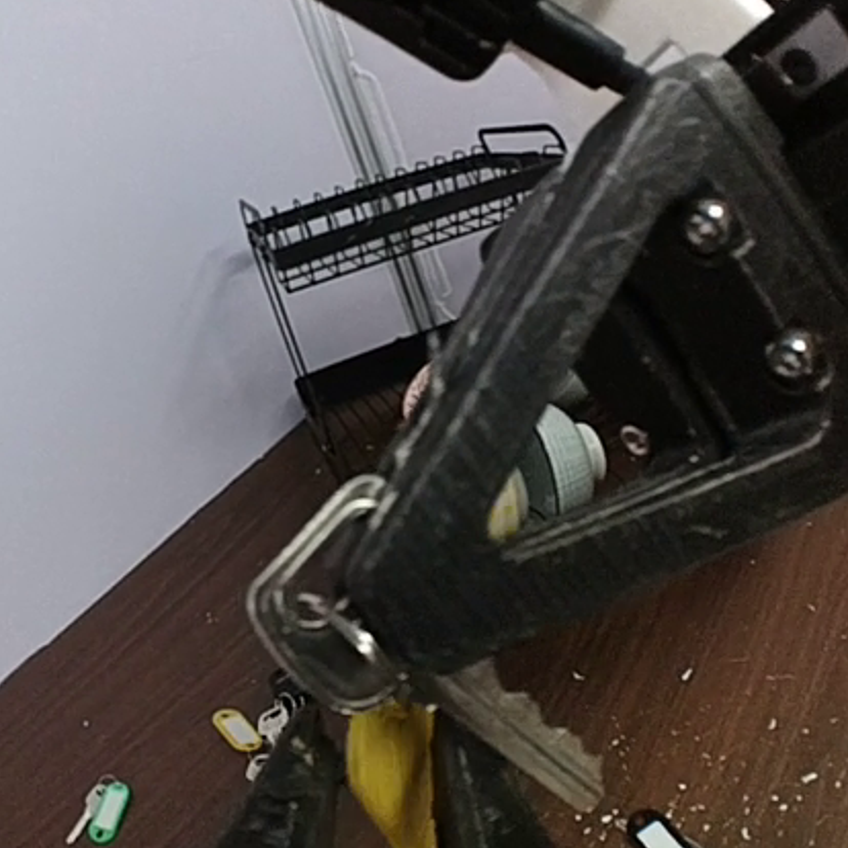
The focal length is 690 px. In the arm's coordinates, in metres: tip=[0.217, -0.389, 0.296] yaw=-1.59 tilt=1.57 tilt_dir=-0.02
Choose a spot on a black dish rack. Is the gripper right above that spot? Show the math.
Black dish rack: pixel (363, 226)
Spot straight below the gripper: (387, 730)
Gap right in the image ≈ -0.026 m
Gap up in the image ≈ 0.441 m
Image right, in the arm's axes = (cos(yaw), sin(yaw)) = (cos(-1.59), sin(-1.59)) = (-0.019, -1.000)
Image up, in the arm's axes = (-sin(yaw), cos(yaw)) = (1.000, -0.019)
Move = gap right × image right + gap up × image up = -0.026 × (-0.019, -1.000) + 0.441 × (1.000, -0.019) = (0.441, 0.018) m
Target = tip + move = (0.217, -0.389) + (0.441, 0.018) = (0.658, -0.371) m
Length of the move = √(0.441² + 0.018²) = 0.441 m
Lined up (within 0.02 m)? 0.441 ≥ 0.02, so no
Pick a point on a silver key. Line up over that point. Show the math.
Silver key: pixel (509, 722)
Spot straight below the gripper: (387, 730)
Gap right in the image ≈ 0.019 m
Gap up in the image ≈ -0.012 m
Image right, in the arm's axes = (cos(yaw), sin(yaw)) = (cos(-1.59), sin(-1.59)) = (-0.019, -1.000)
Image up, in the arm's axes = (-sin(yaw), cos(yaw)) = (1.000, -0.019)
Move = gap right × image right + gap up × image up = 0.019 × (-0.019, -1.000) + (-0.012) × (1.000, -0.019) = (-0.012, -0.019) m
Target = tip + move = (0.217, -0.389) + (-0.012, -0.019) = (0.205, -0.408) m
Length of the move = √((-0.012)² + (-0.019)²) = 0.022 m
Lined up to begin with (within 0.02 m)? 0.022 ≥ 0.02, so no
